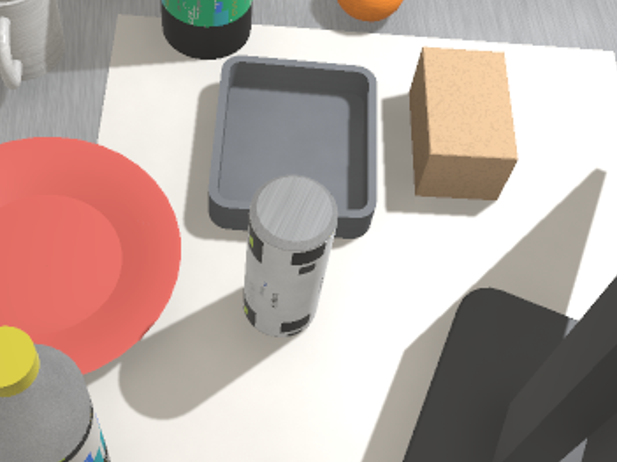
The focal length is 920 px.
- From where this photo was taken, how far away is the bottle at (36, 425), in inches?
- 17.5 in
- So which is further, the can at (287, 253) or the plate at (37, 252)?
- The plate
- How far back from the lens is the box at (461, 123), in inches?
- 26.9 in
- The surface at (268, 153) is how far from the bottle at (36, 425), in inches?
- 13.1 in
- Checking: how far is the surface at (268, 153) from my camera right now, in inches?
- 28.4 in
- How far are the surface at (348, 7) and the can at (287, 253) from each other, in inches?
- 12.5 in
